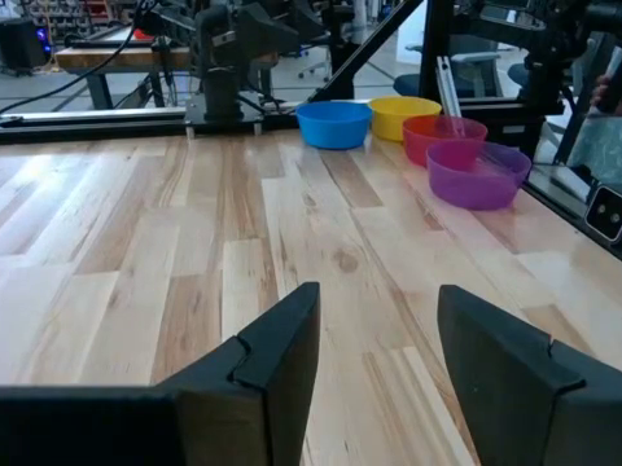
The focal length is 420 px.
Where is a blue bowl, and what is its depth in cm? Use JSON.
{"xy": [342, 131], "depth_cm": 62.7}
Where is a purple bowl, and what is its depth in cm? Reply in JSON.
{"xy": [480, 183], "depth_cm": 45.0}
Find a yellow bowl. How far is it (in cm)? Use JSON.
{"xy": [414, 104], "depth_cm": 69.3}
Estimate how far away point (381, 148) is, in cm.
65.3
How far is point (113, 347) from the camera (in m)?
0.291
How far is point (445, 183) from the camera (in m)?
0.476
